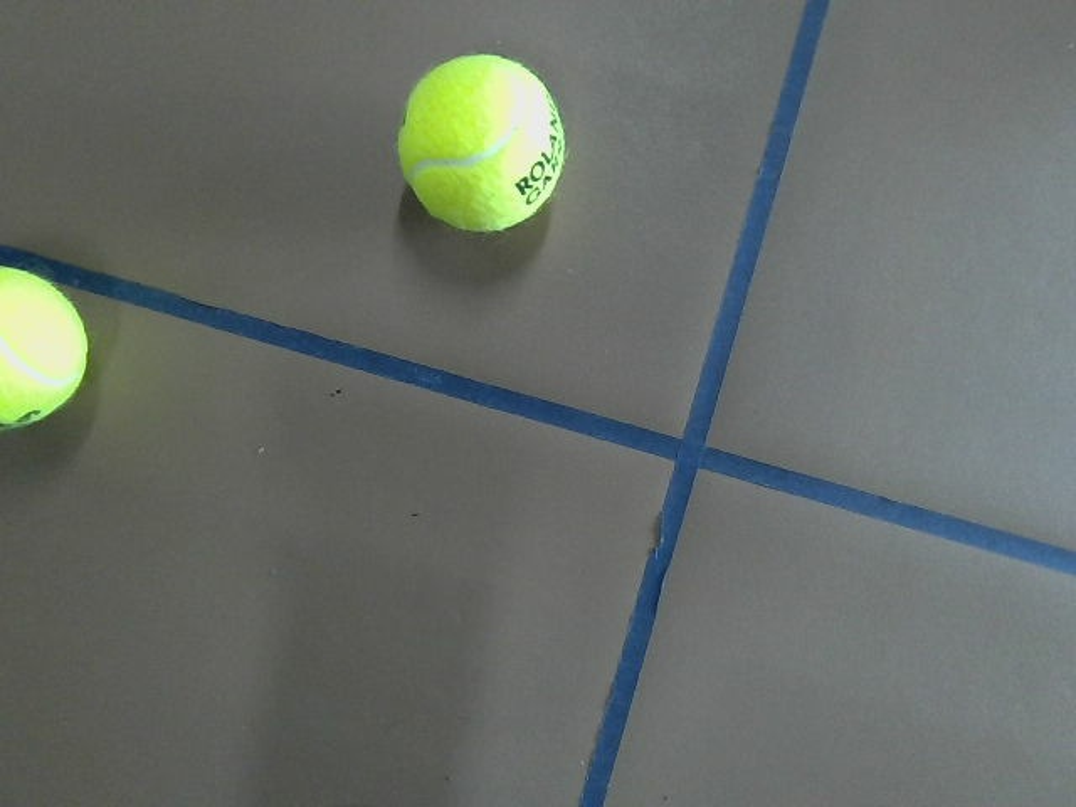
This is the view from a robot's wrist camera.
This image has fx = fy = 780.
Question: 100 mm wide hole, the tennis ball at 479,143 pass or not
Answer: yes

Question: i need the depth for the tennis ball at 479,143
A rough figure will do. Tell me briefly.
Answer: 290 mm from the camera.

